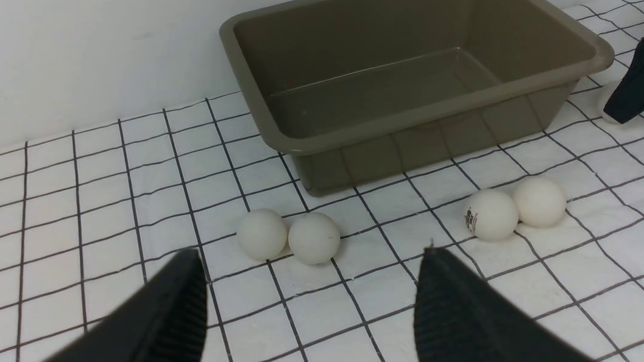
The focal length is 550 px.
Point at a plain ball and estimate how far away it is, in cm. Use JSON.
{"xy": [314, 233], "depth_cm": 41.9}
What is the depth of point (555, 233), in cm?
44.5
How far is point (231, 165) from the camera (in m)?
0.535
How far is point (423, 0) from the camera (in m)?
0.594
